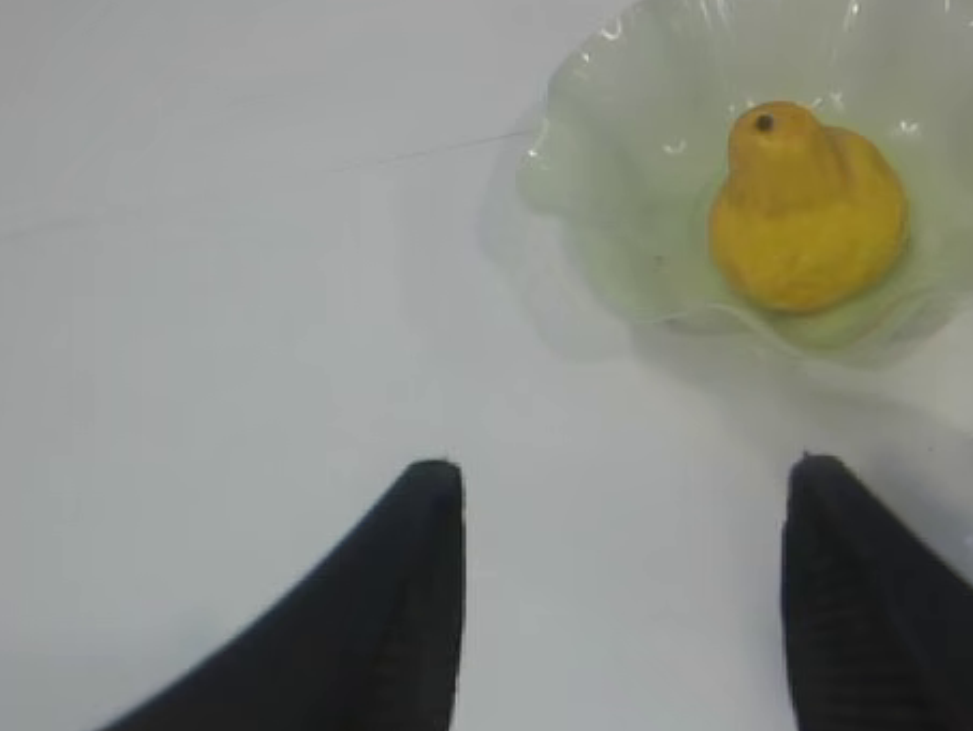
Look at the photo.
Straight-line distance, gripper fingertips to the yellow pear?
26.6 centimeters.
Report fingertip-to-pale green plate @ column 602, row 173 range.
33.6 centimeters.
